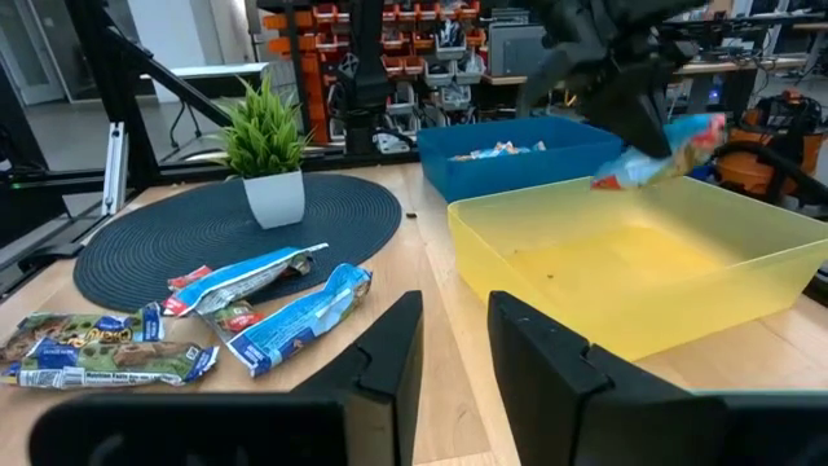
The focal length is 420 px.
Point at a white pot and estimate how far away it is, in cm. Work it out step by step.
Location: (274, 192)
Endpoints: (250, 204), (304, 196)
Span in the image = √((304 − 250)² + (204 − 196)²) = 55 px
Physical span ≈ 6.1 cm
Distance = focal length × physical span / span in the image = 420 × 6.1 / 55 = 46.6 cm
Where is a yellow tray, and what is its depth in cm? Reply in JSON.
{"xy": [656, 264], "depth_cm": 39.8}
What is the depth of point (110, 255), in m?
0.463
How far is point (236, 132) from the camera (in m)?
0.450
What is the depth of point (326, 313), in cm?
33.2
